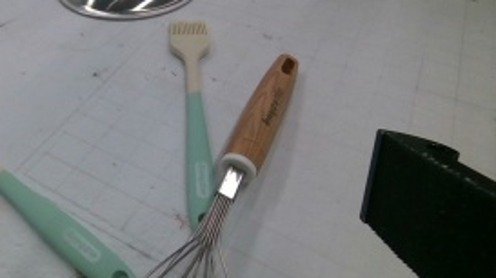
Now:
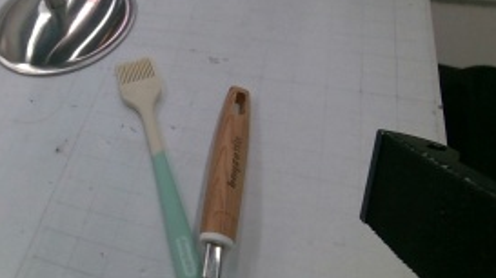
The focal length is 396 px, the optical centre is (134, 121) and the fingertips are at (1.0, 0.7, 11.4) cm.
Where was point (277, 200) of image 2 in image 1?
[309, 157]
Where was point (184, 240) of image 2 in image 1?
[203, 166]
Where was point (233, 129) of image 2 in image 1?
[277, 82]
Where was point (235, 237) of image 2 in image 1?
[259, 169]
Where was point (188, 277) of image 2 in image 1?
[199, 197]
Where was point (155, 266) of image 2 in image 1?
[166, 186]
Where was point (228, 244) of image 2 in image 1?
[251, 171]
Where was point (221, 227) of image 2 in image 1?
[248, 152]
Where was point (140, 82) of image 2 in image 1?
[191, 36]
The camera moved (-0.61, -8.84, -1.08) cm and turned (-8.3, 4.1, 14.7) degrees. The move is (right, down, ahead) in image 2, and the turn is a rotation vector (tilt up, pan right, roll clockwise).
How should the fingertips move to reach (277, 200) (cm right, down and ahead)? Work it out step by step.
Match in image 1: (309, 157)
Lens distortion: small
With the camera's turn undone = (309, 157) rotated by (8.3, -4.1, -14.7) degrees = (273, 59)
Shift in y = 59 − 200 = -141 px
Pixels from centre = 59 − 121 = -62 px
Depth = (focal length × move down − pixels from centre × move ahead) / shift = (396 × (-8.84) − (-62) × (-1.08)) / (-141) = (-3500.64 − 66.96) / (-141) = -3567.6 / (-141) = 25.3 cm
Right of the camera = (x − centre x) × depth / focal length = (277 − 134) × 25.3 / 396 = 9.1 cm
Down from the camera = (y − centre y) × depth / focal length = (200 − 121) × 25.3 / 396 = 5.0 cm
From the fingertips = (right, down, depth) − fingertips = (9.1, 5.0, 25.3) − (1.0, 0.7, 11.4) = (8.1, 4.3, 13.9) cm
Between the fingers? no
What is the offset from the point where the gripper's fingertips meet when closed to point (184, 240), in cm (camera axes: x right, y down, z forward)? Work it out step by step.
Match in image 1: (203, 166)
Lens distortion: small
With the camera's turn undone = (203, 166) rotated by (8.3, -4.1, -14.7) degrees = (176, 94)
Shift in y = 94 − 240 = -146 px
Pixels from centre = 94 − 121 = -27 px
Depth = (focal length × move down − pixels from centre × move ahead) / shift = (396 × (-8.84) − (-27) × (-1.08)) / (-146) = (-3500.64 − 29.16) / (-146) = -3529.8 / (-146) = 24.2 cm
Right of the camera = (x − centre x) × depth / focal length = (184 − 134) × 24.2 / 396 = 3.1 cm
Down from the camera = (y − centre y) × depth / focal length = (240 − 121) × 24.2 / 396 = 7.3 cm
From the fingertips = (right, down, depth) − fingertips = (3.1, 7.3, 24.2) − (1.0, 0.7, 11.4) = (2.1, 6.6, 12.8) cm
Between the fingers? no
